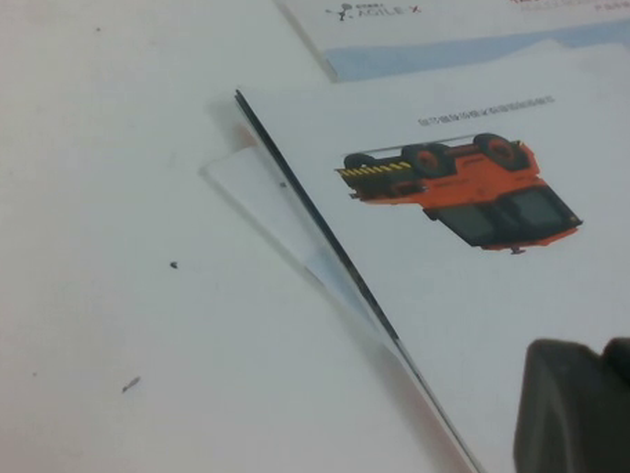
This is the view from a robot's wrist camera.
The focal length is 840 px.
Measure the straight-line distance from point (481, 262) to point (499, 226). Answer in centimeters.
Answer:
2.1 centimeters
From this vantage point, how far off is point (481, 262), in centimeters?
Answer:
29.6 centimeters
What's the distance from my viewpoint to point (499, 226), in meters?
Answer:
0.310 meters
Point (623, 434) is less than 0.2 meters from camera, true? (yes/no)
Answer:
Yes
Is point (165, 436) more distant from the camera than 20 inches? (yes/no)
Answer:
No
